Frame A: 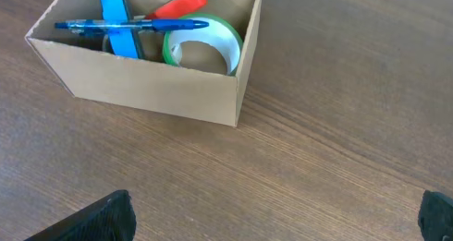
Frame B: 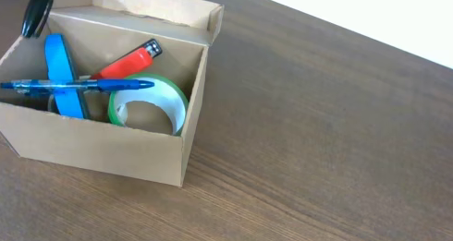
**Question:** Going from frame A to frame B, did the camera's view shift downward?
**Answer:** no

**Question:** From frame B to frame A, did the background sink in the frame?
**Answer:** no

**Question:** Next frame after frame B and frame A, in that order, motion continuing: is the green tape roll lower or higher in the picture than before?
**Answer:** higher

